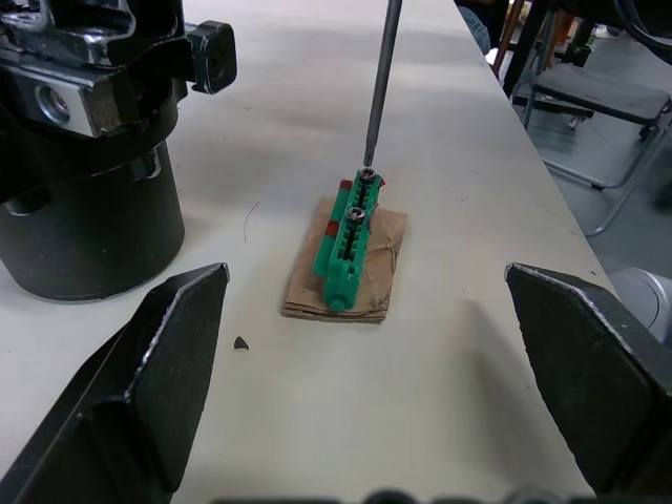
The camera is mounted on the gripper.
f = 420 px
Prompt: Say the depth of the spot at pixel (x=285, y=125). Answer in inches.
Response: Depth: 7.5in.

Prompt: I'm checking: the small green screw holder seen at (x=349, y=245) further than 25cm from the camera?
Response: no

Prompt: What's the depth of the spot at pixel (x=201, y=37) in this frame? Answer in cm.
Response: It's about 8.1cm away.

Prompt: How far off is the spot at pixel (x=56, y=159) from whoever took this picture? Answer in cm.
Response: Around 7.8cm.

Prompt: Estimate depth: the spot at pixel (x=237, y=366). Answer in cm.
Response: Roughly 9.9cm.

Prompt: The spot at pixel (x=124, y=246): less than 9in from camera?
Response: yes

